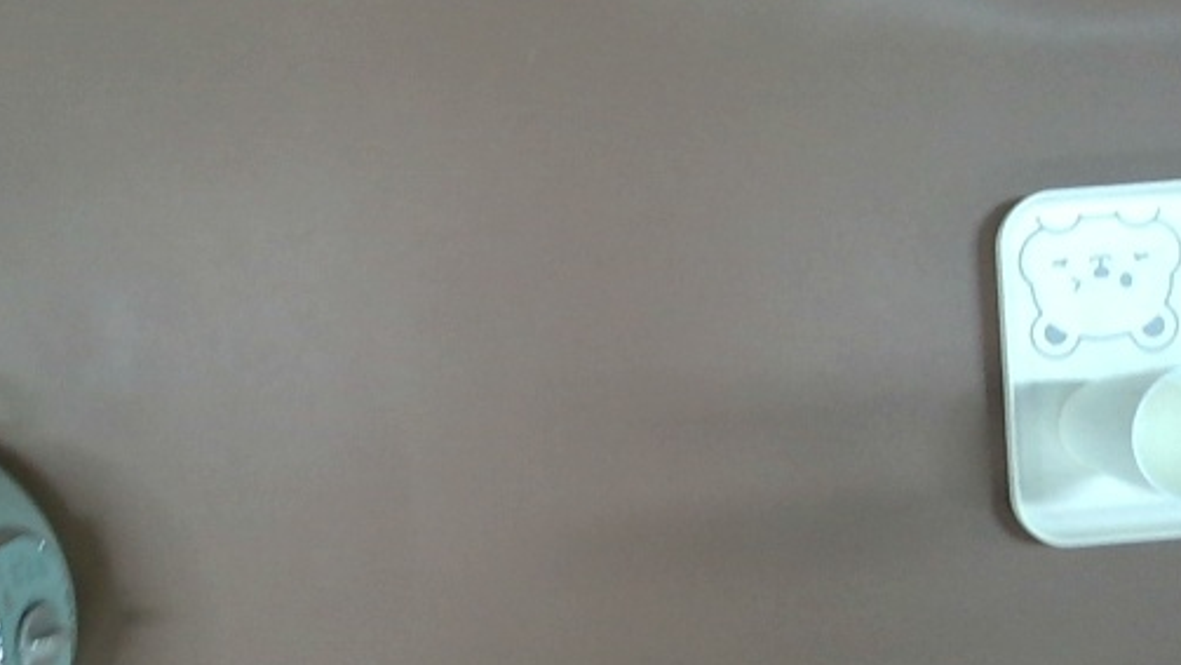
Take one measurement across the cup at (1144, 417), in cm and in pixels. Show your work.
Actual span ≈ 5.9 cm
Edge pixels: (1144, 374), (1144, 482)
Apparent span = 482 − 374 = 108 px
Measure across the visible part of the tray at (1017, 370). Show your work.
Actual span ≈ 22.4 cm
Edge pixels: (1112, 186), (1112, 543)
Apparent span = 543 − 186 = 357 px
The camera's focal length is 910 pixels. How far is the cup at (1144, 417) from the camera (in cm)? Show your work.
Distance from the camera = focal length × actual span ÷ apparent span = 910 × 5.9 ÷ 108 = 49.7 cm
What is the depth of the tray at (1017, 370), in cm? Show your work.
Distance from the camera = focal length × actual span ÷ apparent span = 910 × 22.4 ÷ 357 = 57.1 cm
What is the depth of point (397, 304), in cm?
57.8
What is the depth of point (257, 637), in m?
0.585
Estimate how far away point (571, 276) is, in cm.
57.6
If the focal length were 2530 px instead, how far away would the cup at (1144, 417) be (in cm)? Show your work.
Distance from the camera = focal length × actual span ÷ apparent span = 2530 × 5.9 ÷ 108 = 138.2 cm
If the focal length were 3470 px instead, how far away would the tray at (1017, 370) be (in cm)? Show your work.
Distance from the camera = focal length × actual span ÷ apparent span = 3470 × 22.4 ÷ 357 = 217.7 cm
